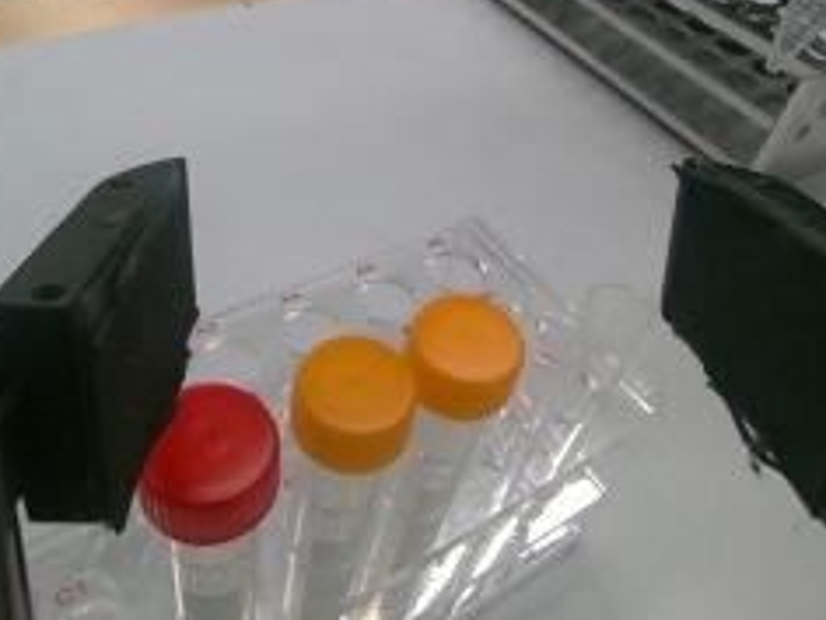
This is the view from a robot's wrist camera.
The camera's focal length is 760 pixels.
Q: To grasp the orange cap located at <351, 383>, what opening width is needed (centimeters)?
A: 2.0 centimeters
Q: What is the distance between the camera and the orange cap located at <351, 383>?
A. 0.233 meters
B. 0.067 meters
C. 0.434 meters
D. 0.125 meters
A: D
